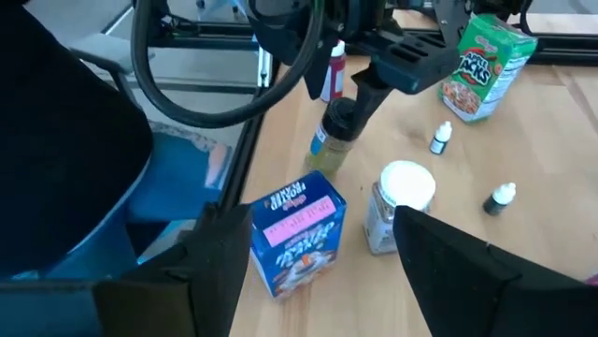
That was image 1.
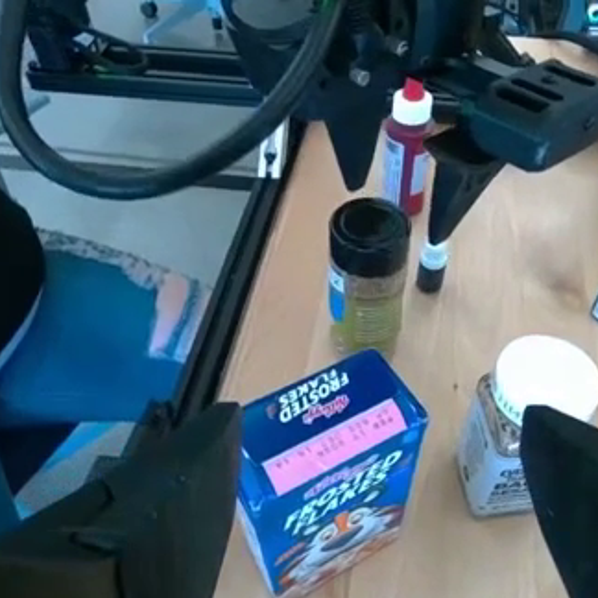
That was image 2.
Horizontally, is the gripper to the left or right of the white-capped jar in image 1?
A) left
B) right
A

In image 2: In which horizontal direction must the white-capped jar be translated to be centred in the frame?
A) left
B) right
A

